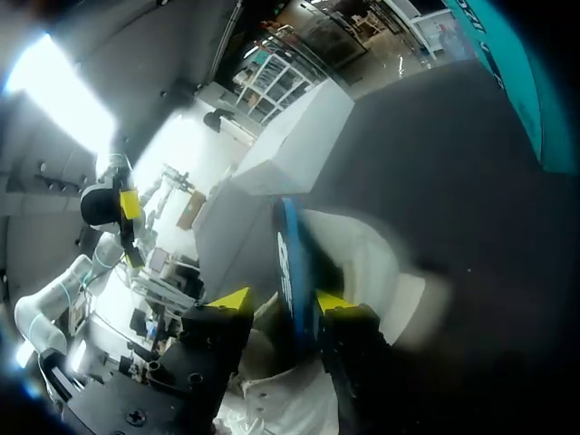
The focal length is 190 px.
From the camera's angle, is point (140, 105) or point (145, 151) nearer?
point (140, 105)

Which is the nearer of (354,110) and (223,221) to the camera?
(354,110)

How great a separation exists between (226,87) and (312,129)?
5444mm

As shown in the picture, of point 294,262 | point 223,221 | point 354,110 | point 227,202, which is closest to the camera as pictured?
point 294,262

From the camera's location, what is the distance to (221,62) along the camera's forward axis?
3571mm

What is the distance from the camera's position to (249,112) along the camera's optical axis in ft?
13.92

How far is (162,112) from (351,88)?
4.23 metres

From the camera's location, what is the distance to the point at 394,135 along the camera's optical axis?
0.24m

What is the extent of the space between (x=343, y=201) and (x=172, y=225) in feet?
14.06

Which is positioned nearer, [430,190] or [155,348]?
[430,190]

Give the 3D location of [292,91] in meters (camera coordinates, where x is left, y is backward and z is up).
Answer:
(-0.160, -3.137, 2.521)

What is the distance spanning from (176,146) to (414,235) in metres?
4.83

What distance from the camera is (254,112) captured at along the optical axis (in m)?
4.58

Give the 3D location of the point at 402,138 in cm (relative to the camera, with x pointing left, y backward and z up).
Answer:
(-17.6, -22.5, 12.1)

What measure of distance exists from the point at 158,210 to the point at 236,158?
313.6cm

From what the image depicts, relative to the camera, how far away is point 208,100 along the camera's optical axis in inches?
159.25

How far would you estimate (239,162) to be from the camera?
15.536 ft

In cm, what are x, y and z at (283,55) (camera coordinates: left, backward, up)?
(1.4, -231.4, 273.0)

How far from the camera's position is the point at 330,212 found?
0.29 m

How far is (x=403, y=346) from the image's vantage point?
11.0 cm

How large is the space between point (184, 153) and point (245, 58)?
9.893ft

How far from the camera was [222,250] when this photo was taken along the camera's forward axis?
0.66m

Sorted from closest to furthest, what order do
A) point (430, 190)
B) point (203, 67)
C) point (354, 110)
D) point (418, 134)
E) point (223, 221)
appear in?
1. point (430, 190)
2. point (418, 134)
3. point (354, 110)
4. point (223, 221)
5. point (203, 67)
